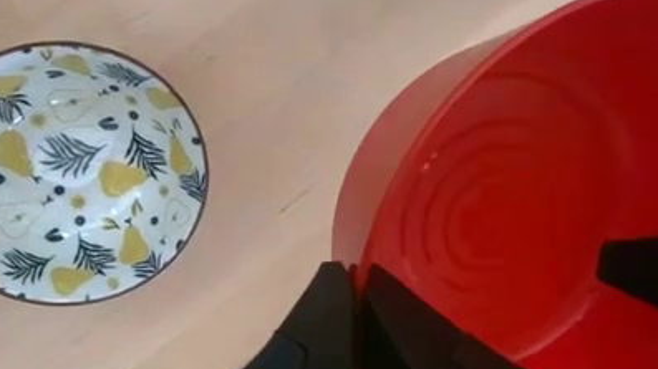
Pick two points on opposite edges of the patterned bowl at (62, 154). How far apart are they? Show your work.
Actual size ≈ 11.8 cm
Edges: (61, 42), (61, 303)
Size in pixels = 303 − 42 = 261 px
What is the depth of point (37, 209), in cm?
27.2
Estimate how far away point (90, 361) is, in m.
0.32
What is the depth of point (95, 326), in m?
0.32
